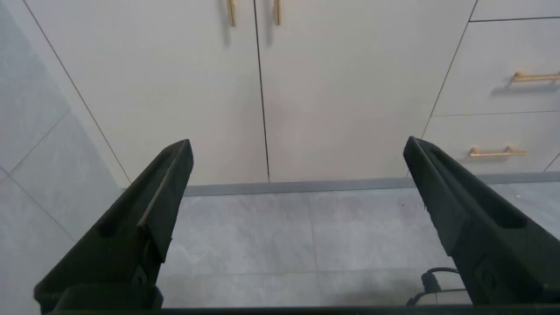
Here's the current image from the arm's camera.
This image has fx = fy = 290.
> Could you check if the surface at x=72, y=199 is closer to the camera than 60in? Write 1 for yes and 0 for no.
1
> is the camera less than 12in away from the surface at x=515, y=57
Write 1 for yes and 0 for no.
0
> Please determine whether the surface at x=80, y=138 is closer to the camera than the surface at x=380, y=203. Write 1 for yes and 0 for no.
1
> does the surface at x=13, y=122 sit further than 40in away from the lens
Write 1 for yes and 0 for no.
0
